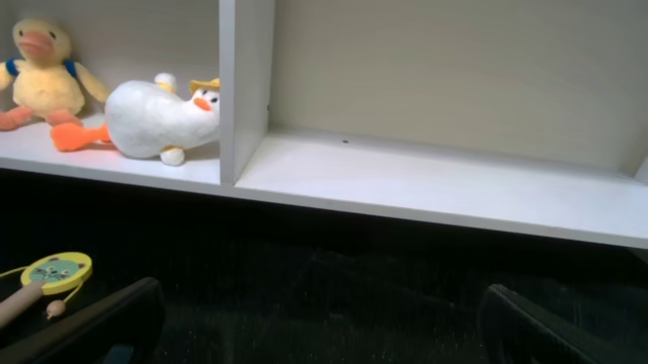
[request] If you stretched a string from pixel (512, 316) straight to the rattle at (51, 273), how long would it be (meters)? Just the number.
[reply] 0.379
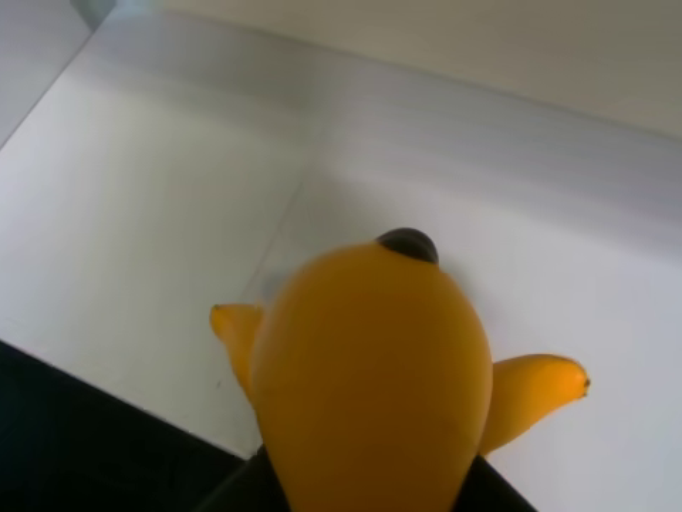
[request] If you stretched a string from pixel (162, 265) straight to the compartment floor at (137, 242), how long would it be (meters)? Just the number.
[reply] 0.018
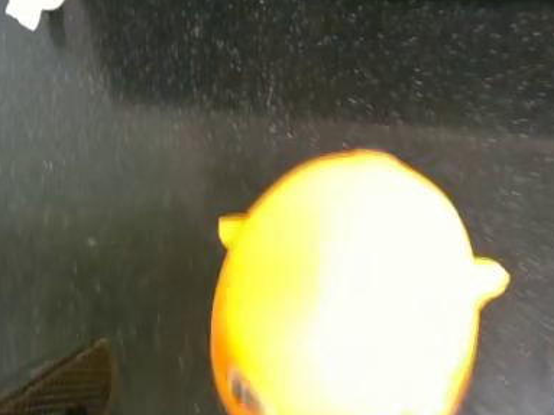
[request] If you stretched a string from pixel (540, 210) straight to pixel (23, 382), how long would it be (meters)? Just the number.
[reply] 0.218
